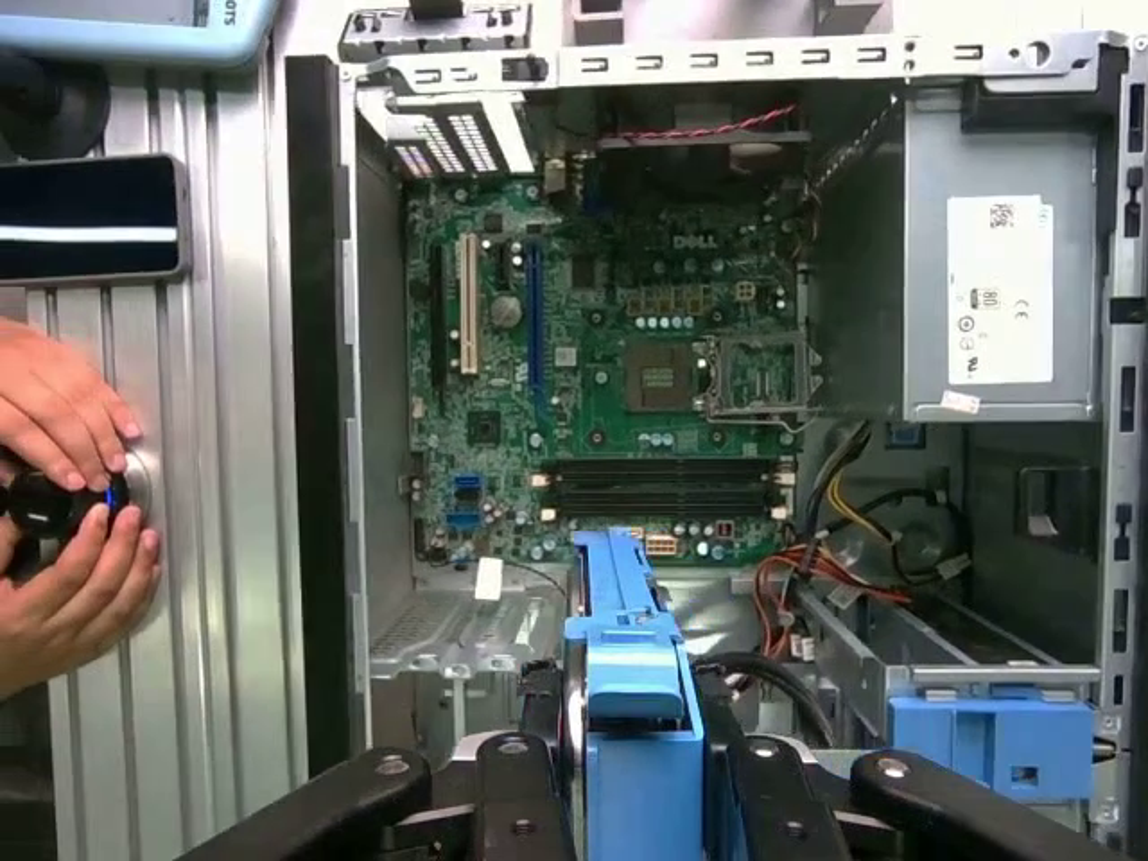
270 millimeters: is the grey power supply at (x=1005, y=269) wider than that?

No.

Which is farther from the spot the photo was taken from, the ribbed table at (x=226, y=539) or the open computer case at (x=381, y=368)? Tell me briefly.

The ribbed table, it's more distant.

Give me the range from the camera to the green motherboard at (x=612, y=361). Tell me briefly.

It's roughly 445 millimeters from the lens.

